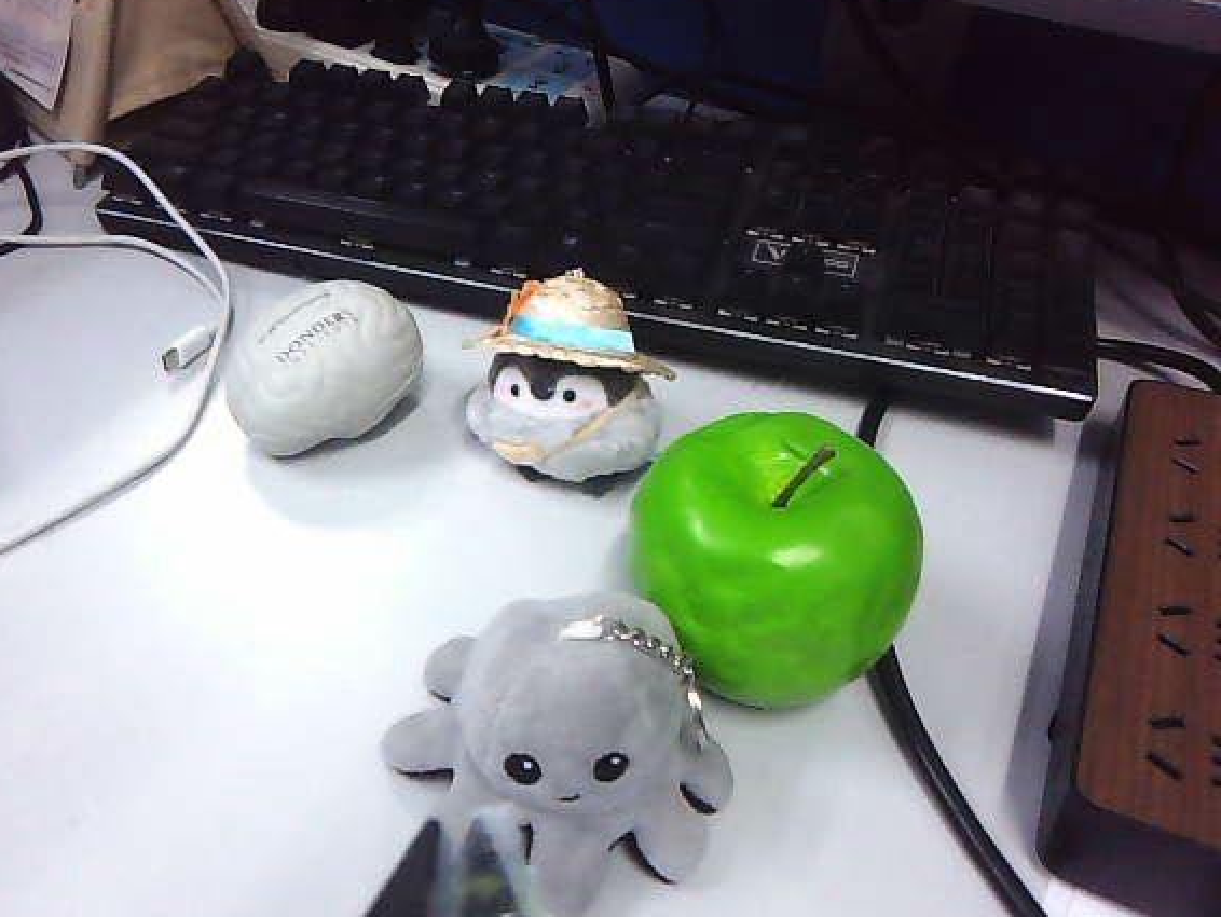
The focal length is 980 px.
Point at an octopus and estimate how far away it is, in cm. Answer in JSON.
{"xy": [566, 730], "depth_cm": 22.6}
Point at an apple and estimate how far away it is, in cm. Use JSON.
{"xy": [777, 536], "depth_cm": 24.7}
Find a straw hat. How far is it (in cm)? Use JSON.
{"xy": [561, 320], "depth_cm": 32.4}
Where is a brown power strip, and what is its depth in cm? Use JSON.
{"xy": [1131, 795], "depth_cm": 23.3}
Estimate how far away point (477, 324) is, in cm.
42.3
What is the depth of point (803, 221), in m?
0.413
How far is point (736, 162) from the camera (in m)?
0.436
